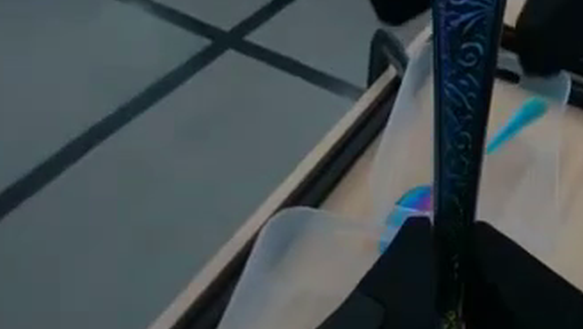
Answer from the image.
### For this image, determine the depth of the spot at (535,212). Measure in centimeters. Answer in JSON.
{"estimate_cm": 46.0}

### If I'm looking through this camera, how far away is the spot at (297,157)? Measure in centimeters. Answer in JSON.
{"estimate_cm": 169.8}

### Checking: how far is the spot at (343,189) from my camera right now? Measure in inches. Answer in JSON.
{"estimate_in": 19.1}

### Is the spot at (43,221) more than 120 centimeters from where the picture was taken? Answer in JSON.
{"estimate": true}

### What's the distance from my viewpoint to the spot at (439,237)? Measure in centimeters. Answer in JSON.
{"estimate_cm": 9.5}

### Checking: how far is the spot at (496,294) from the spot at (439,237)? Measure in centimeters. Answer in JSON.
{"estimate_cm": 2.2}

